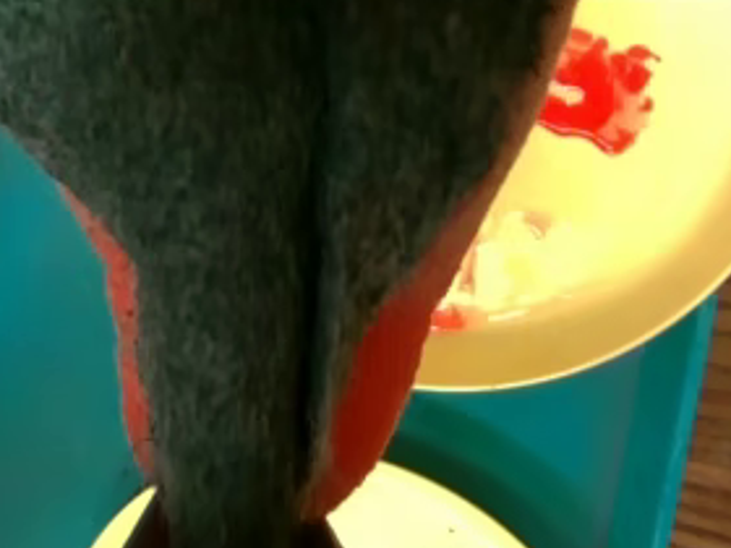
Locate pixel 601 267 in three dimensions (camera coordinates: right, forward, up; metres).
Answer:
(0.066, 0.255, 0.002)

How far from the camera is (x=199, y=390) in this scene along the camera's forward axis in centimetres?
6.7

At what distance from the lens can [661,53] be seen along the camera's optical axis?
23.3cm

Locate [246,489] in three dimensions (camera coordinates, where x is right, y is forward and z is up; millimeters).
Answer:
(-10, 70, -18)

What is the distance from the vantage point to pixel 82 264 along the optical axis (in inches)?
11.42

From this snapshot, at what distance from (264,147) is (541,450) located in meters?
0.23

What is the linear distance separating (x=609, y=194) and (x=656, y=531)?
0.328 ft

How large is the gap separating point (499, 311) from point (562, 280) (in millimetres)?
20

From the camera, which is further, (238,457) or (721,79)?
(721,79)

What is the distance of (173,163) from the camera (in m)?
0.06

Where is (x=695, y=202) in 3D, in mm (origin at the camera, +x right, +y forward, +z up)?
(87, 243, 20)

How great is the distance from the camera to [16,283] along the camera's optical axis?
29.6cm

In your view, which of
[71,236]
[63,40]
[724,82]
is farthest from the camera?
[71,236]

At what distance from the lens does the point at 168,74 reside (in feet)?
0.20

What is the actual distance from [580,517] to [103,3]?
256 millimetres

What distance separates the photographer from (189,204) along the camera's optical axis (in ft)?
0.20

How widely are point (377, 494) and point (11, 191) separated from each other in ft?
0.54

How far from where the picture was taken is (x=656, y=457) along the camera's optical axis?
0.868 ft

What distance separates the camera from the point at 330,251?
0.07 metres

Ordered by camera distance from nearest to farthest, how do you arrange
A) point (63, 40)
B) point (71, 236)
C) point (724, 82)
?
point (63, 40)
point (724, 82)
point (71, 236)

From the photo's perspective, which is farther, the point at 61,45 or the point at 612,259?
the point at 612,259

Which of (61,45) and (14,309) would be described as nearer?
(61,45)

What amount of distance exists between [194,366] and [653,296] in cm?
20.2
